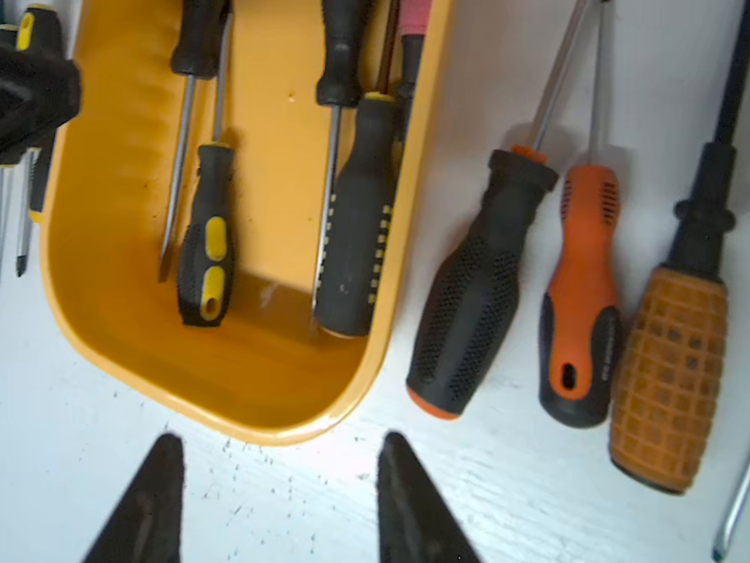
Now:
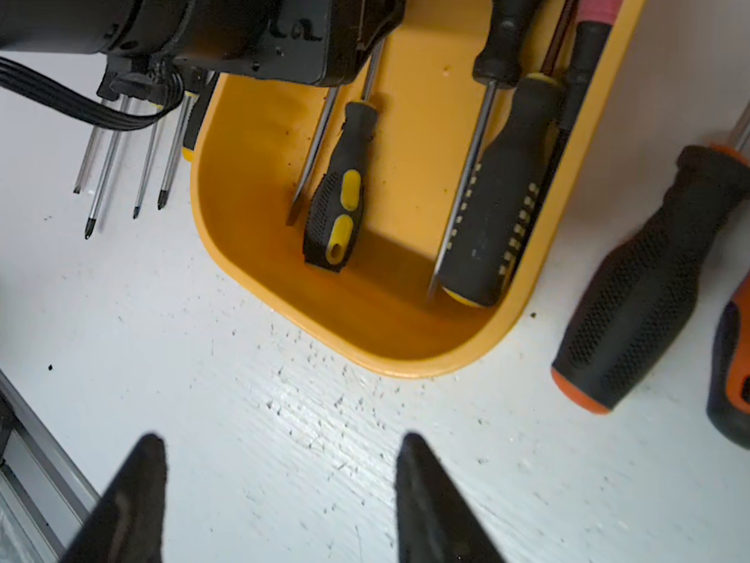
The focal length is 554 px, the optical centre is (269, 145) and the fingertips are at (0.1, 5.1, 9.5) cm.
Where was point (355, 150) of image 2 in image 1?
[215, 195]
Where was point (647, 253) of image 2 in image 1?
[471, 262]
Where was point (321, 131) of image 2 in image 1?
[178, 179]
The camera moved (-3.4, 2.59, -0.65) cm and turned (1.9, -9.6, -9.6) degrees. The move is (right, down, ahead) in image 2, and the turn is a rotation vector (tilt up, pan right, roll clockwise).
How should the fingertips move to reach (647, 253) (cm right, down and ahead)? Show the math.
Match in image 1: (471, 262)
Lens distortion: small
Without the rotation = (471, 262) rotated by (-1.9, 9.6, 9.6) degrees = (559, 334)
Disparity in x = 559 - 647 = -88 px
Pixels from centre = 559 - 269 = 290 px
Depth = (focal length * move right - pixels from centre * move ahead) / disparity = (554 * (-3.4) - 290 * (-0.65)) / (-88) = (-1883.6 - (-188.5)) / (-88) = -1695.1 / (-88) = 19.3 cm
Right of the camera: about 13.2 cm
Down from the camera: about 3.5 cm
From the fingertips = (right, down, depth) - fingertips = (13.2, 3.5, 19.3) - (0.1, 5.1, 9.5) = (13.1, -1.6, 9.8) cm
Would the fingertips close on that exact spot? no
